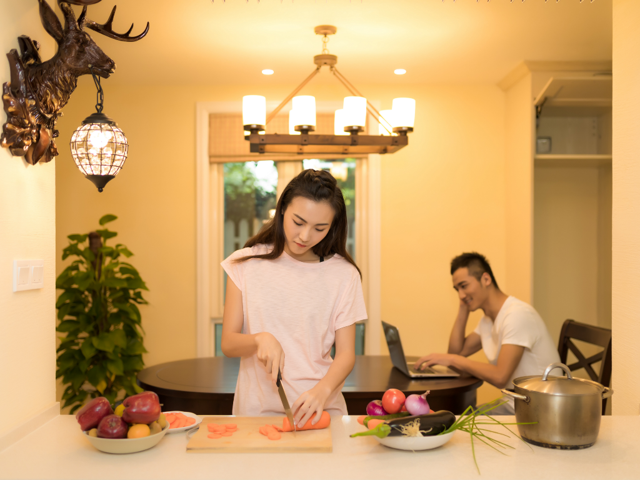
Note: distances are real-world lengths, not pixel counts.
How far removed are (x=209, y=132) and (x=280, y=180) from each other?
629 mm

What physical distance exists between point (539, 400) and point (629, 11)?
1391 millimetres

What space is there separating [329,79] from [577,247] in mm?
2150

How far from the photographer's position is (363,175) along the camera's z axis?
161 inches

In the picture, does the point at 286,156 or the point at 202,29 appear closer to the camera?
the point at 202,29

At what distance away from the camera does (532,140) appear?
358cm

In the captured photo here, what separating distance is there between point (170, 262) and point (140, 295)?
49cm

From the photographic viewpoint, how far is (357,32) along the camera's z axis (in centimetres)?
302

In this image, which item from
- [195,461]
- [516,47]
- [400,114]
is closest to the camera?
[195,461]

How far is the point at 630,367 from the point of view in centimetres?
183

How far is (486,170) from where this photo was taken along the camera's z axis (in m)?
4.04

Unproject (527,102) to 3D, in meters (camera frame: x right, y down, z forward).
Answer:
(1.37, -0.91, 3.63)

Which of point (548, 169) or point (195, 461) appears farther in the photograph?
point (548, 169)

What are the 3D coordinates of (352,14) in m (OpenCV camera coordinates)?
(0.16, -1.15, 2.78)

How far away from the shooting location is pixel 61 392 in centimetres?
391

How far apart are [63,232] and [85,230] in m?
0.16

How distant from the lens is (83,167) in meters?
1.58

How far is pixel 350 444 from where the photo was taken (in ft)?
4.47

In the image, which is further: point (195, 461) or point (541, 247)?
point (541, 247)

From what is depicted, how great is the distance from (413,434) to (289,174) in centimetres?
303

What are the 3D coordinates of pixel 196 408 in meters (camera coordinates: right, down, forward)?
(-0.53, 0.73, 2.36)

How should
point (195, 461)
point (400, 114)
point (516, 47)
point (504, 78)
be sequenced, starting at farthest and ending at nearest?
point (504, 78)
point (516, 47)
point (400, 114)
point (195, 461)

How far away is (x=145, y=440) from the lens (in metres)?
1.28
